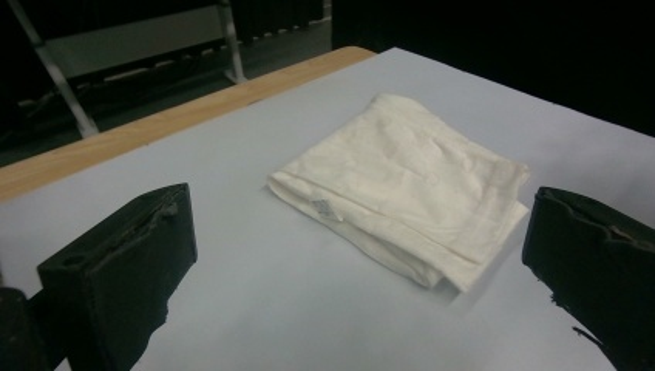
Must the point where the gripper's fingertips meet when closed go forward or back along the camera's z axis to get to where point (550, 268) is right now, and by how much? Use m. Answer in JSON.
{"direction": "back", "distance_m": 0.038}

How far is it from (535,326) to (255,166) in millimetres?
254

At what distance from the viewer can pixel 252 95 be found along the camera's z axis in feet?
1.56

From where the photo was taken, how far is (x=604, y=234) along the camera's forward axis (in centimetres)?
6.4

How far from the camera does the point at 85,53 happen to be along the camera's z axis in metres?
1.36

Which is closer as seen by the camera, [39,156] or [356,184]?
[356,184]

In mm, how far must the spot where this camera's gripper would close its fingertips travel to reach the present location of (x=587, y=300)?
65

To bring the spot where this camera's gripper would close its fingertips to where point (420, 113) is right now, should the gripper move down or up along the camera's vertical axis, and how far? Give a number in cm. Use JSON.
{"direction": "up", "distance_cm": 7.5}

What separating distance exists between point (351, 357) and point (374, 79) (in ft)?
1.19

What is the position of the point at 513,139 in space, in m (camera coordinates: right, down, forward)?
(0.196, -0.049, 0.352)

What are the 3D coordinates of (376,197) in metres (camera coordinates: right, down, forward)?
(0.038, 0.009, 0.262)

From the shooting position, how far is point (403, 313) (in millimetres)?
215

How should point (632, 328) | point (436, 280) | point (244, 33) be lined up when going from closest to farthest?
point (632, 328) < point (436, 280) < point (244, 33)

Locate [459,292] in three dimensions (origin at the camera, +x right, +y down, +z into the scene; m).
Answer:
(0.089, 0.072, 0.224)

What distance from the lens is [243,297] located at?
0.22 metres

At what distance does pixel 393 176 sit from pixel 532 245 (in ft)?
0.64

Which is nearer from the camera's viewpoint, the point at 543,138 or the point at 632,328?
the point at 632,328

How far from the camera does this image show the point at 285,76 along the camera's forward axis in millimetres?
517

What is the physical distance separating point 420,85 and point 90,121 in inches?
62.82

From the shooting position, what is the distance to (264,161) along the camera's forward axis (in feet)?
1.08

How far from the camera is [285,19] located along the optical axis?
2.30m

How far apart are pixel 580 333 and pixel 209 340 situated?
0.23m

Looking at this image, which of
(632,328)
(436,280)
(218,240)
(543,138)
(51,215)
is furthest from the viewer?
(543,138)

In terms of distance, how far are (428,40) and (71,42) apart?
4.462 ft

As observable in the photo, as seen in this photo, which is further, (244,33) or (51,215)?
(244,33)

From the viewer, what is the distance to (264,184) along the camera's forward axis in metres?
0.31

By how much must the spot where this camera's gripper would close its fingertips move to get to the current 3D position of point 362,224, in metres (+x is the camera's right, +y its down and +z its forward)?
(0.016, 0.021, 0.132)
